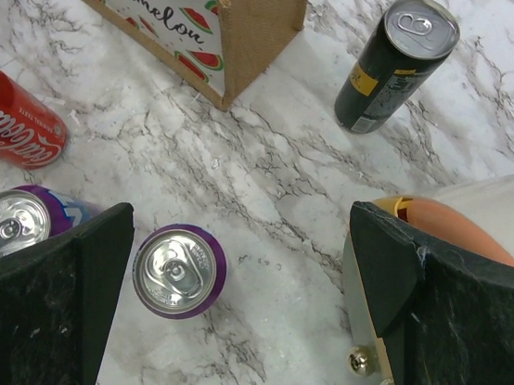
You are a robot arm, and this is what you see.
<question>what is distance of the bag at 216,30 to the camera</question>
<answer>I'd estimate 28.8 centimeters.</answer>
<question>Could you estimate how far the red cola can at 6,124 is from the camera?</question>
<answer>Roughly 28.4 centimeters.</answer>
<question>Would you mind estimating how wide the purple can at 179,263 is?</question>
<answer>I'd estimate 6.3 centimeters.</answer>
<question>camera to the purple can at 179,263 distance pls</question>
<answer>Its depth is about 24.3 centimeters.</answer>
